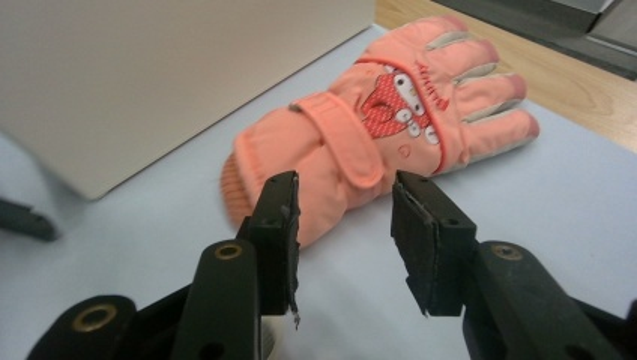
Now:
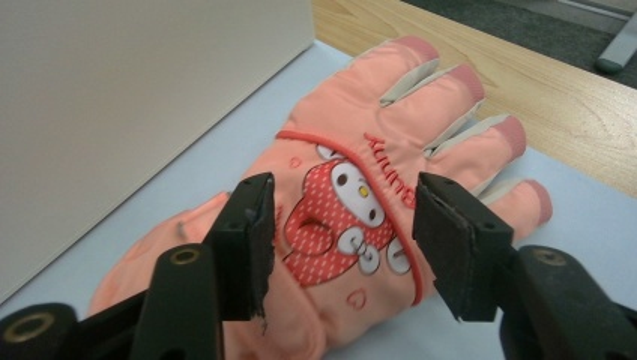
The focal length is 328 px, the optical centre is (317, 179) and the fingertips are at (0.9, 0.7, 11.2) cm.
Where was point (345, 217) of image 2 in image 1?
[401, 102]
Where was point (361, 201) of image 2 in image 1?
[411, 97]
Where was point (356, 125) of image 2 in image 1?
[410, 56]
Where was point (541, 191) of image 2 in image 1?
[532, 117]
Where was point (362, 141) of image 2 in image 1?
[414, 65]
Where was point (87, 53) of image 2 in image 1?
out of view
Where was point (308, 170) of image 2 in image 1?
[379, 75]
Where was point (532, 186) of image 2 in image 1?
[527, 115]
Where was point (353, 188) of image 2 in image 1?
[407, 88]
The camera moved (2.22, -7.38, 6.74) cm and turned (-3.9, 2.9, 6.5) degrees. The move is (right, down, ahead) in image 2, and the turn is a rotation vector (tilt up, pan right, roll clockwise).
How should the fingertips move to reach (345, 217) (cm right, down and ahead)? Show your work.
In image 1: (401, 102)
Lens distortion: small
Corrected for the turn = (401, 102) rotated by (3.9, -2.9, -6.5) degrees = (374, 71)
Shift in y = 71 - 217 = -146 px
Pixels from centre = 71 - 179 = -108 px
Depth = (focal length * move down - pixels from centre * move ahead) / shift = (328 * (-7.38) - (-108) * 6.74) / (-146) = (-2420.64 - (-727.92)) / (-146) = -1692.72 / (-146) = 11.6 cm
Right of the camera = (x - centre x) * depth / focal length = (345 - 317) * 11.6 / 328 = 1.0 cm
Down from the camera = (y - centre y) * depth / focal length = (217 - 179) * 11.6 / 328 = 1.3 cm
From the fingertips = (right, down, depth) - fingertips = (1.0, 1.3, 11.6) - (0.9, 0.7, 11.2) = (0.1, 0.6, 0.4) cm
Between the fingers? yes
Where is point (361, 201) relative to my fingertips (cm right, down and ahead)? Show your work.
In image 1: (411, 97)
Lens distortion: small
Corrected for the turn = (411, 97) rotated by (3.9, -2.9, -6.5) degrees = (384, 65)
Shift in y = 65 - 201 = -136 px
Pixels from centre = 65 - 179 = -114 px
Depth = (focal length * move down - pixels from centre * move ahead) / shift = (328 * (-7.38) - (-114) * 6.74) / (-136) = (-2420.64 - (-768.36)) / (-136) = -1652.28 / (-136) = 12.1 cm
Right of the camera = (x - centre x) * depth / focal length = (361 - 317) * 12.1 / 328 = 1.6 cm
Down from the camera = (y - centre y) * depth / focal length = (201 - 179) * 12.1 / 328 = 0.8 cm
From the fingertips = (right, down, depth) - fingertips = (1.6, 0.8, 12.1) - (0.9, 0.7, 11.2) = (0.7, 0.1, 0.9) cm
Between the fingers? maybe
